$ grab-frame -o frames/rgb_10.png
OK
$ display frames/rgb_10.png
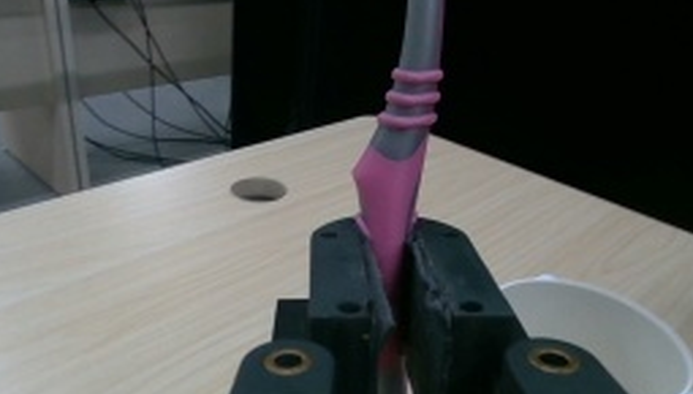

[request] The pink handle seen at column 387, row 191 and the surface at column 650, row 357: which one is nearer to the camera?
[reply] pink handle seen at column 387, row 191
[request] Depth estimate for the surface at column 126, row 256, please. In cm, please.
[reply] 40.8
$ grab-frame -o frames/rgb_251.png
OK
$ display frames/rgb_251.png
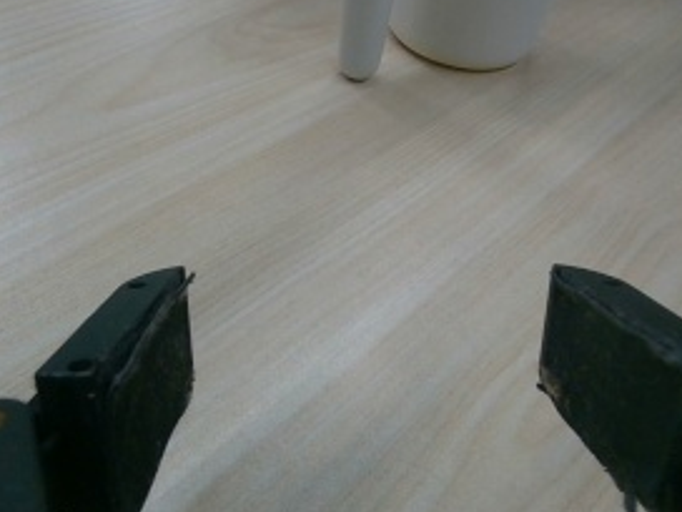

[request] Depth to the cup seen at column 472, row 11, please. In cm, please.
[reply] 22.0
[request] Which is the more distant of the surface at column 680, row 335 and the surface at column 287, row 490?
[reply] surface at column 287, row 490
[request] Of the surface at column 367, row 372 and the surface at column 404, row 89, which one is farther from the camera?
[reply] surface at column 404, row 89
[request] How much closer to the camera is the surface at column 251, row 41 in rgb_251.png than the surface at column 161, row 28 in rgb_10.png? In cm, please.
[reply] 145.5
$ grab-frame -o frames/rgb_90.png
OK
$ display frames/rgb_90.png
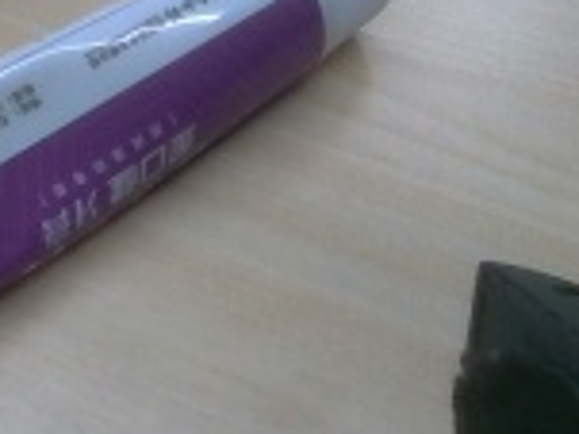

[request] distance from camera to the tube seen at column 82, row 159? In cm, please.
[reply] 15.1
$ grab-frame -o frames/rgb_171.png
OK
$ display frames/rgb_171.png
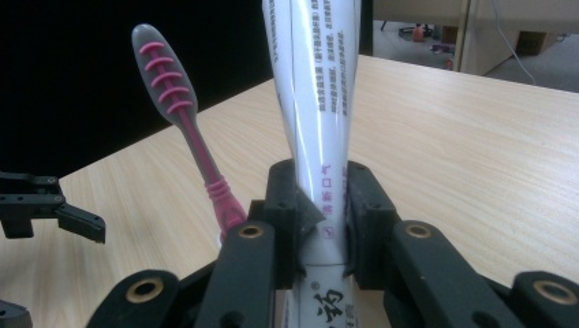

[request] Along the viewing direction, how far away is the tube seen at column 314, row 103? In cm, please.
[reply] 9.0
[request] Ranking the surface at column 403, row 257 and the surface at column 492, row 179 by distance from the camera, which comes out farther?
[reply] surface at column 492, row 179
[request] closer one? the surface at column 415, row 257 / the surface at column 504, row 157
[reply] surface at column 415, row 257
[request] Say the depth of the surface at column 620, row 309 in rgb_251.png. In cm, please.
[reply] 8.1
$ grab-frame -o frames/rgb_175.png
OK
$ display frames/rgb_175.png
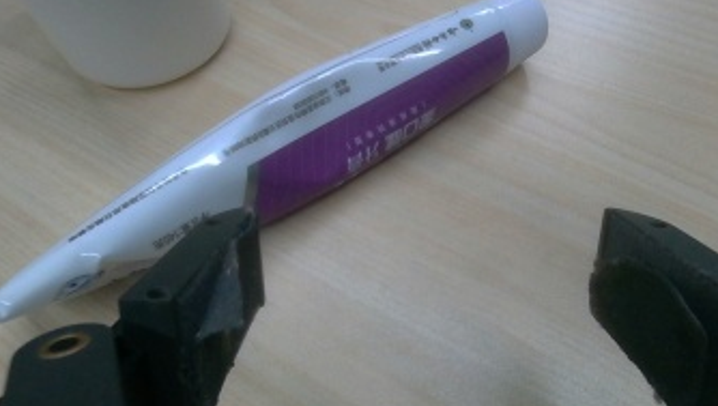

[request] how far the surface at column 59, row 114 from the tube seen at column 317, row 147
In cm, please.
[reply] 11.9
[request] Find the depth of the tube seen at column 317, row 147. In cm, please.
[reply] 14.7
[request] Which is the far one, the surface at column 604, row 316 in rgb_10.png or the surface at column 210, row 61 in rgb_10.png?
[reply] surface at column 210, row 61 in rgb_10.png
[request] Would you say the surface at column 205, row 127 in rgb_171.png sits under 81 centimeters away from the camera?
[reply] yes
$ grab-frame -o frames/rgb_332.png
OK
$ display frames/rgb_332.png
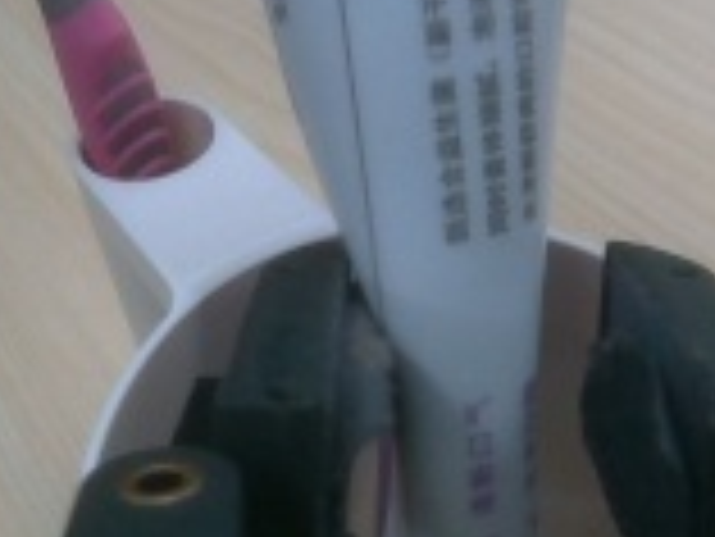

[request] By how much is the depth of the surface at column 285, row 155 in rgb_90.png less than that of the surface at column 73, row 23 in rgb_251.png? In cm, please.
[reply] 5.2
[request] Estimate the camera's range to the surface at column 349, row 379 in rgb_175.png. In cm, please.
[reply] 12.8
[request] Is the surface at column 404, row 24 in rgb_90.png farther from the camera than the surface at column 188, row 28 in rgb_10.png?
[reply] no
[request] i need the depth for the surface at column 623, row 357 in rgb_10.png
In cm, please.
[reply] 24.3
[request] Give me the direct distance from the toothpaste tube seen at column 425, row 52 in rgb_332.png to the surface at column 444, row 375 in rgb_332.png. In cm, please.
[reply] 2.9
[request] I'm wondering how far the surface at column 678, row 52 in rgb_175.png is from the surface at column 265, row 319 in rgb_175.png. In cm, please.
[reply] 19.5
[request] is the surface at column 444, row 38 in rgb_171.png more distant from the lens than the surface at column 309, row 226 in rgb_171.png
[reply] yes
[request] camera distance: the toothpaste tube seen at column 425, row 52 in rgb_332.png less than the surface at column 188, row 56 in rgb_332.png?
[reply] yes
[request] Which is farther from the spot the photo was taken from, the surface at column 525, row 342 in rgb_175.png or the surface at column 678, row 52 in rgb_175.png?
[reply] surface at column 678, row 52 in rgb_175.png
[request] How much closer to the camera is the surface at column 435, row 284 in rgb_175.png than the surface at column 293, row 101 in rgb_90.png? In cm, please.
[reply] 4.9
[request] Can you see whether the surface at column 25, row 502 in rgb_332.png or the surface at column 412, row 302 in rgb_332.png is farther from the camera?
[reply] surface at column 25, row 502 in rgb_332.png
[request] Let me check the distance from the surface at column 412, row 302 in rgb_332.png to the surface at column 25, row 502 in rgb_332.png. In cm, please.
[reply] 15.8
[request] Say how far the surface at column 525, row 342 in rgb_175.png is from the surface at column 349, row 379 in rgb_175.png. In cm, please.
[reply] 5.0
